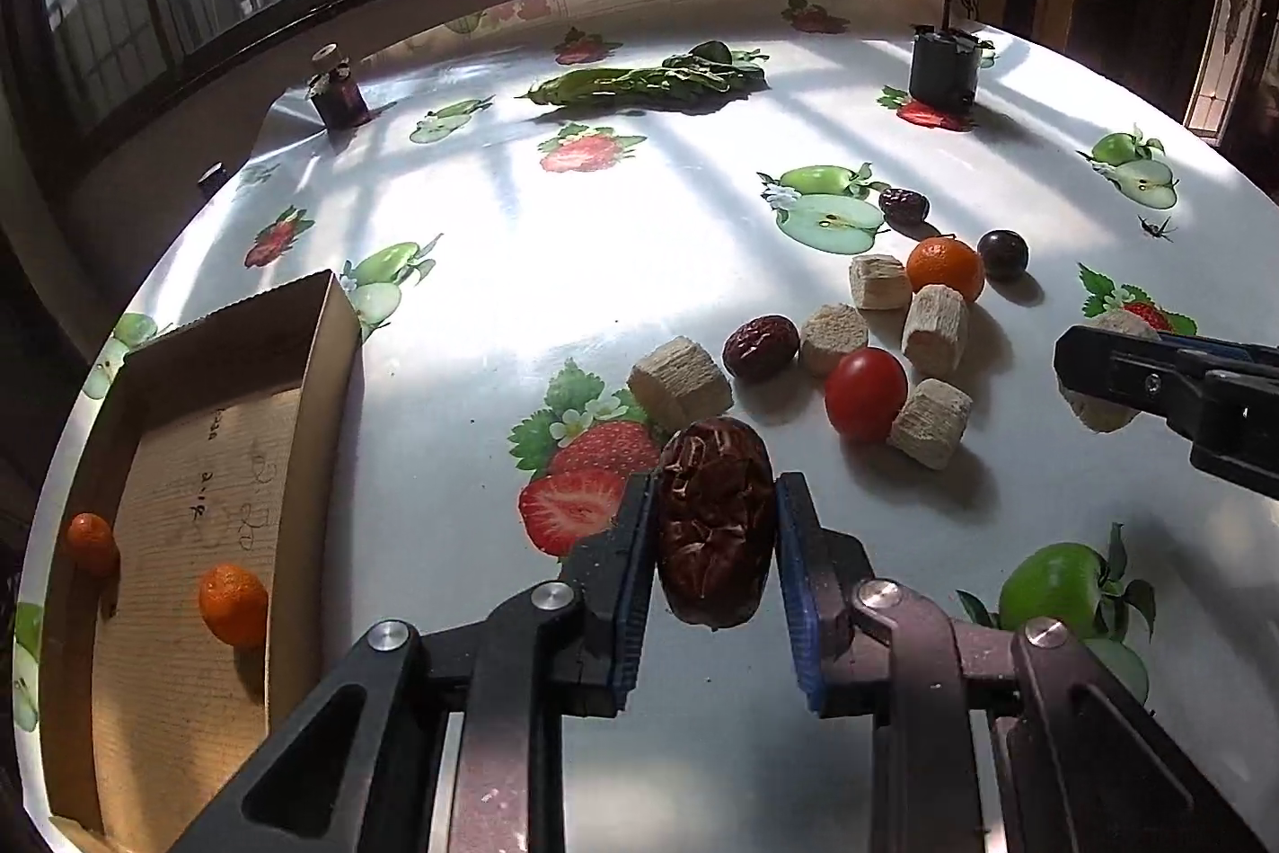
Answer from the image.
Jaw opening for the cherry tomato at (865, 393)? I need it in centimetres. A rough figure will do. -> 3 centimetres.
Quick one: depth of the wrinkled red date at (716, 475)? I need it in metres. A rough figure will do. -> 0.11 metres.
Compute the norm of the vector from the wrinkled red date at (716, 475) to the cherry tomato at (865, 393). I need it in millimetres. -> 83 millimetres.
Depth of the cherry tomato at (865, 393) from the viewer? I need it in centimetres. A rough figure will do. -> 18 centimetres.
